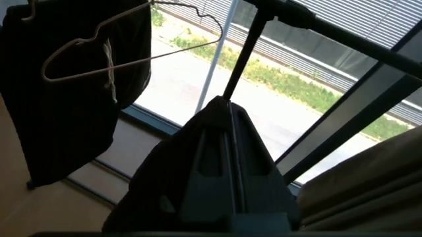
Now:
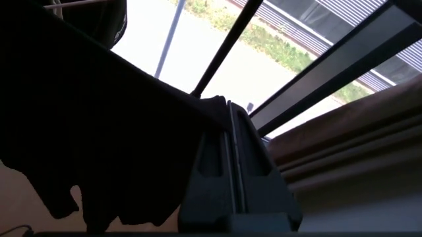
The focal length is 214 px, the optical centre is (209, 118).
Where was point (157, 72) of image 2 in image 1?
hidden
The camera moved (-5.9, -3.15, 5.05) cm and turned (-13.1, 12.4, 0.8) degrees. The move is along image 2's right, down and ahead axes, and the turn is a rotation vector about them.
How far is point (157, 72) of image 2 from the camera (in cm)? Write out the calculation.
In image 1: hidden, so can't triangulate
Depth: about 175.2 cm
